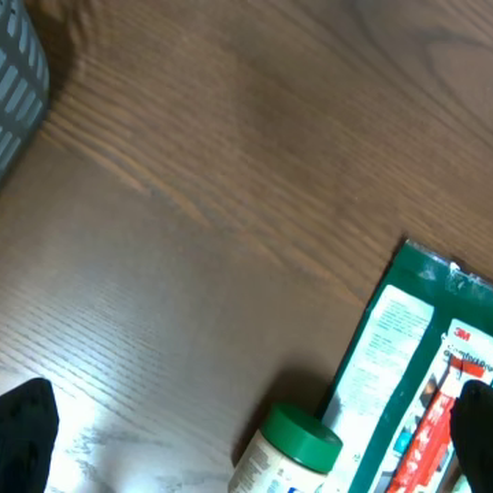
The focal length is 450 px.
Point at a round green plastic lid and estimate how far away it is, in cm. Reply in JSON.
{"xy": [295, 432], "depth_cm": 34.1}
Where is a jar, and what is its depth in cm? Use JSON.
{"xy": [289, 459], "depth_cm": 33.8}
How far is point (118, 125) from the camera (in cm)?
38.1
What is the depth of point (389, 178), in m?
0.416
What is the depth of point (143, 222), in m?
0.384
